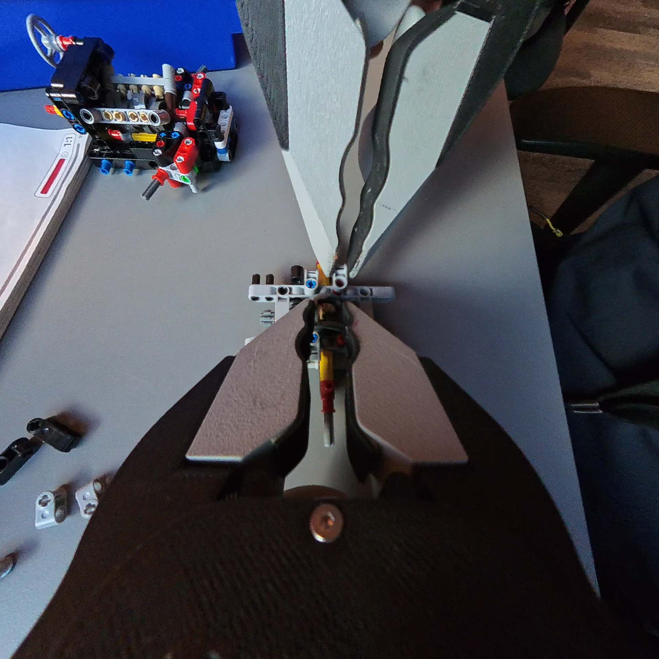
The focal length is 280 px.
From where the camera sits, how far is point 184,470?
0.062 meters

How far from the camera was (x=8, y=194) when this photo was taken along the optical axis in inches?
7.15

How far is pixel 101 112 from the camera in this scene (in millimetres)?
175

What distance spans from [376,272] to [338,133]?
0.099m

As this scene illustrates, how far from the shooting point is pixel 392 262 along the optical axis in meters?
0.192

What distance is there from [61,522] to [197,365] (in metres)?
0.092

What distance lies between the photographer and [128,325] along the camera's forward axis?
0.538ft

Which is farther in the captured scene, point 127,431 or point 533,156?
point 533,156

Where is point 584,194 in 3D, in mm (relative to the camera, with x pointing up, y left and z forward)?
(187, -354, 384)

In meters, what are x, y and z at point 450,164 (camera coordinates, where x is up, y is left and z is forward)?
(0.135, -0.099, 0.227)

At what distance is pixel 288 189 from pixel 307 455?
18.3cm

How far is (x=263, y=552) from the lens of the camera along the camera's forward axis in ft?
0.151

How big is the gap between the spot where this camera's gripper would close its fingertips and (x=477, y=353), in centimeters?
10.1

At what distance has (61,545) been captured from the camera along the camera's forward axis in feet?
0.420

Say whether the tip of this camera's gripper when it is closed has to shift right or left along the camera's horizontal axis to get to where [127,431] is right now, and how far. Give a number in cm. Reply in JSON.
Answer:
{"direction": "left", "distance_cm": 10.6}

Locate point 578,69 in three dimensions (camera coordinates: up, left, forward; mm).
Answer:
(1300, -1247, 1383)

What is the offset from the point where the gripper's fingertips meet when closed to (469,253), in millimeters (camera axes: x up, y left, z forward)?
(40, -101, 47)

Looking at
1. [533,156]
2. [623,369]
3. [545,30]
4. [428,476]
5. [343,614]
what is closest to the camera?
[343,614]

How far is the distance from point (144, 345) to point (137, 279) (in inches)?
1.76

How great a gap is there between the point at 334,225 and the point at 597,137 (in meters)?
0.353

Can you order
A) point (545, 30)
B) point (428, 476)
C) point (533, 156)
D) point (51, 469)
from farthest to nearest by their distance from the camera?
1. point (533, 156)
2. point (545, 30)
3. point (51, 469)
4. point (428, 476)

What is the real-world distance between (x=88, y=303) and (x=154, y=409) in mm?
79

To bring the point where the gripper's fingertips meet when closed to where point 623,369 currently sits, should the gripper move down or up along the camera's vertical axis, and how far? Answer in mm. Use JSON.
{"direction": "down", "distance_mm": 40}

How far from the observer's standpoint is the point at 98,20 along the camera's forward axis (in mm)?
194

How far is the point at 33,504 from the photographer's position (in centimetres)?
13.2

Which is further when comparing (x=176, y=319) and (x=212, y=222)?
(x=212, y=222)

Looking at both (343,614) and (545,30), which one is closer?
(343,614)
